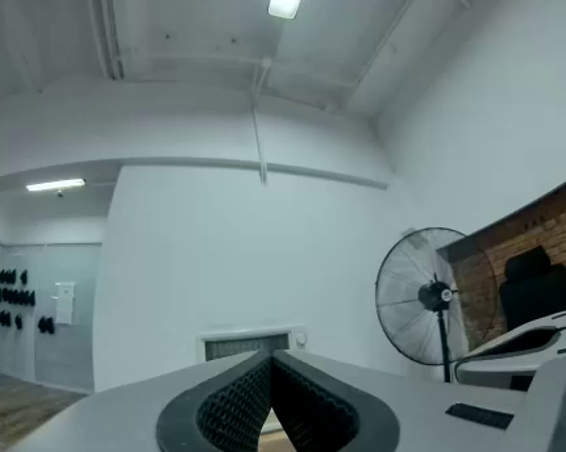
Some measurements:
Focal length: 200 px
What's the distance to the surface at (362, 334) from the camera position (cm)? 113.6
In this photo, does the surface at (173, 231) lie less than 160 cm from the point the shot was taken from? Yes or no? yes
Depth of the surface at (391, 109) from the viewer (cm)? 184.5
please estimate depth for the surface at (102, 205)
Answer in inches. 64.2
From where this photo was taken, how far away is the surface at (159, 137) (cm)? 125.2
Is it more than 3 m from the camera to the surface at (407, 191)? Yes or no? no
